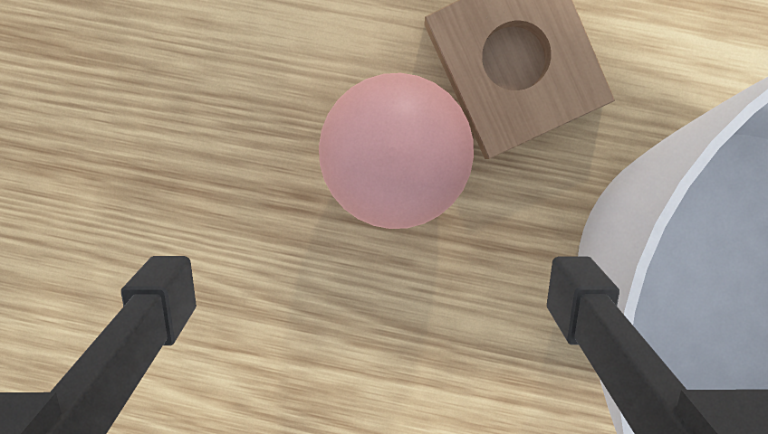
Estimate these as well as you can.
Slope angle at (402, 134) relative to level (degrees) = 10
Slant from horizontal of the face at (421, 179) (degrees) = 25
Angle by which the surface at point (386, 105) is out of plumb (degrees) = 55
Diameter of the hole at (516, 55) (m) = 0.03
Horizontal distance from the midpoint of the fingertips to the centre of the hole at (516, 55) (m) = 0.09
